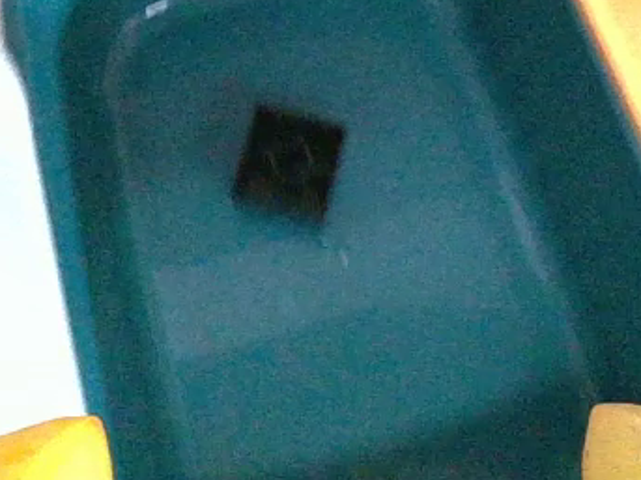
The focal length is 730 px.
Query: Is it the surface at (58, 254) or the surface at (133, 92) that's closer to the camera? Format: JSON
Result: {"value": "surface at (58, 254)"}
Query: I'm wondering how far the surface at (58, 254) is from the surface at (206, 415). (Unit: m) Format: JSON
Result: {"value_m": 0.080}
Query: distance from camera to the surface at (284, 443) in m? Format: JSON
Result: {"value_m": 0.237}
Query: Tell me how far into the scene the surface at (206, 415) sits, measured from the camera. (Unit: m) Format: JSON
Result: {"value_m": 0.236}
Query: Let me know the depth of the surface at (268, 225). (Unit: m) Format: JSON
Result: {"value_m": 0.253}
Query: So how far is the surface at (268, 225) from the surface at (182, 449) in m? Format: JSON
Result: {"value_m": 0.077}
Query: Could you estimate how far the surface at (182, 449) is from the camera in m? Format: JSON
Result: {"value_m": 0.231}
